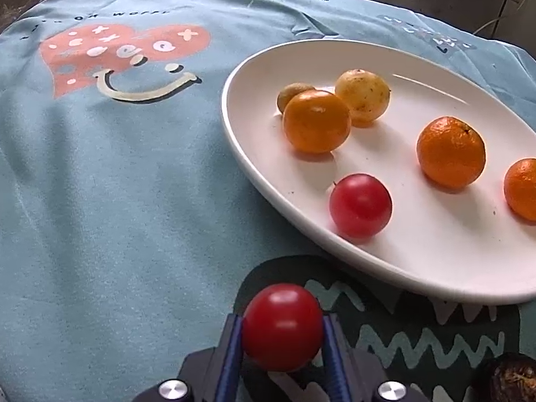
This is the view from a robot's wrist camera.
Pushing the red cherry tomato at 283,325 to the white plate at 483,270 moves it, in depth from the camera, farther
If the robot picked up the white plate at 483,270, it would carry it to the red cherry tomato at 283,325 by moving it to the left in the frame.
